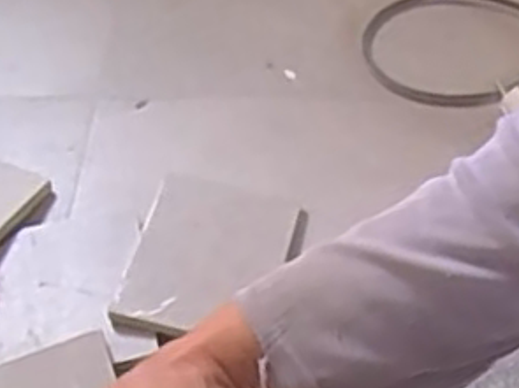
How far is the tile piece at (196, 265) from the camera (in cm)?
64.5
